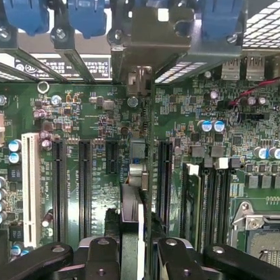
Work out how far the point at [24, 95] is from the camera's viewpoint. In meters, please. 0.196 m.
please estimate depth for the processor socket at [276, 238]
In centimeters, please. 22.5 cm.
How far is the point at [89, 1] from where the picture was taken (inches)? 3.1 in.
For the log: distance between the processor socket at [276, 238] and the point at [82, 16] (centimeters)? 22.7 cm.
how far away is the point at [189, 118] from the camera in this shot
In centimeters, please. 21.0 cm.
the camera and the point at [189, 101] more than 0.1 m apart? Yep.
